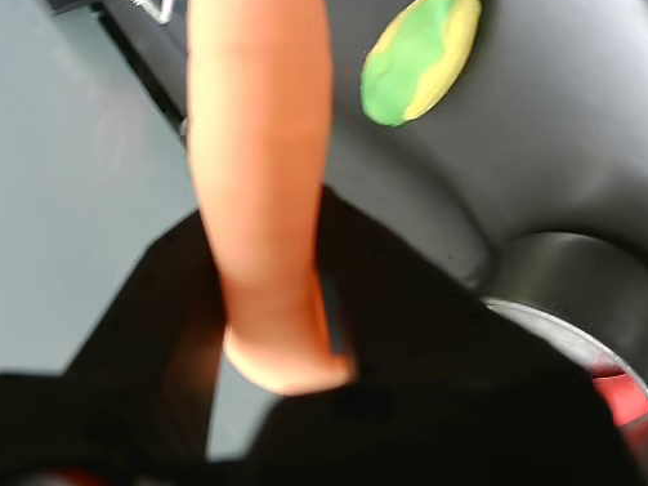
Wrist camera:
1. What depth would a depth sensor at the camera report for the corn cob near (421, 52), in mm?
307 mm.
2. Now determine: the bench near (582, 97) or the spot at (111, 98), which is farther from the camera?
The spot at (111, 98).
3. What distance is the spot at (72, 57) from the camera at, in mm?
553 mm.
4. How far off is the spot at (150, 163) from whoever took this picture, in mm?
580 mm.
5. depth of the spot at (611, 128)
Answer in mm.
285 mm.
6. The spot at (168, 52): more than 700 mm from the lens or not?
No.
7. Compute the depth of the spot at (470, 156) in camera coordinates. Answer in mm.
374 mm.
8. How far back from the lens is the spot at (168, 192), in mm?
584 mm.
